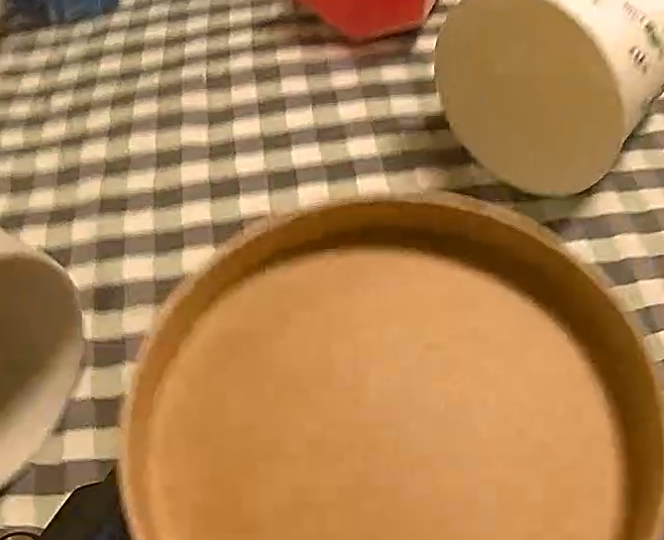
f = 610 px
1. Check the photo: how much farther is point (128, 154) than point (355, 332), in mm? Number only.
132
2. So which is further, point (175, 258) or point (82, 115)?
point (82, 115)
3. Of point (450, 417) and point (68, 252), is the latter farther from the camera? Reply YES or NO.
YES
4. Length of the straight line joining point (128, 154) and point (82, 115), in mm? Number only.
37
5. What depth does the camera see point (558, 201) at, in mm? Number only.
201
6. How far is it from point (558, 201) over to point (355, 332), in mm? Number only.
138
